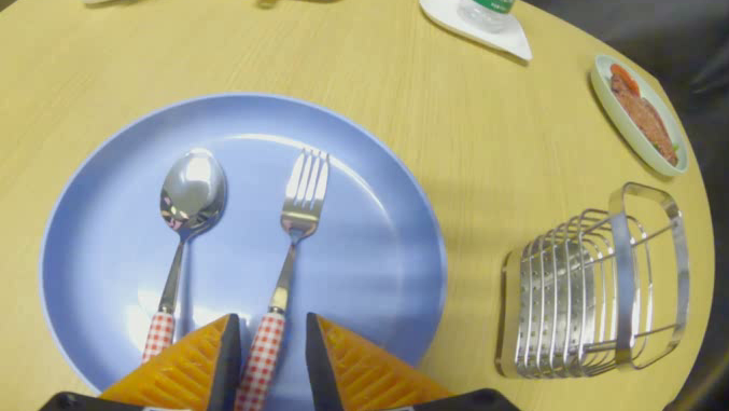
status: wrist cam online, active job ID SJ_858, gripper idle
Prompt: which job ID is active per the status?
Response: The active job ID is SJ_858.

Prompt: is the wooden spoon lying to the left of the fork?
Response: The spoon is left of the fork, but its bowl is shiny metal, not wood.

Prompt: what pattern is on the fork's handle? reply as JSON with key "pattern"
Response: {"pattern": "checkered"}

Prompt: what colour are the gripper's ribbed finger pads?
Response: The ribbed finger pads are orange.

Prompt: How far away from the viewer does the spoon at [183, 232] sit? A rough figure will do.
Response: ~172 mm

